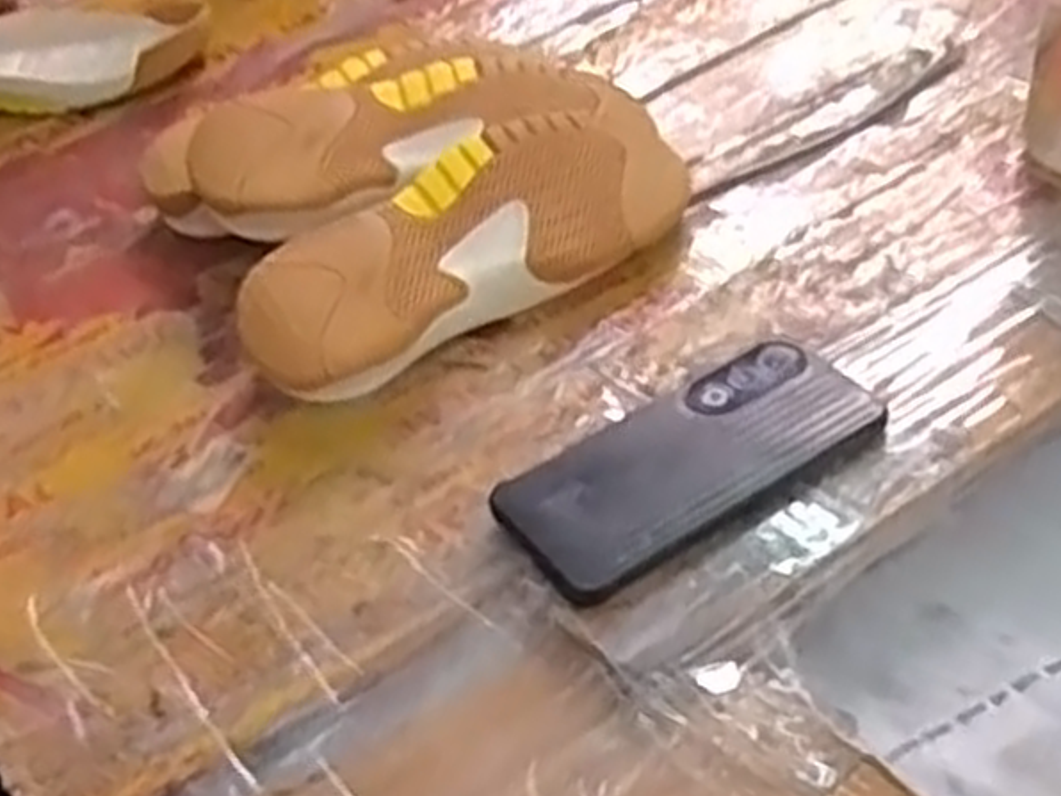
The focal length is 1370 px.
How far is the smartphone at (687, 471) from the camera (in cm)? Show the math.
Opposite edges: (529, 557), (833, 366)
Real size across the view ≈ 15.6 cm
Apparent size = sqrt((833 - 529)^2 + (557 - 366)^2) = 359 px
Depth = focal length * real size / apparent size = 1370 * 15.6 / 359 = 59.5 cm
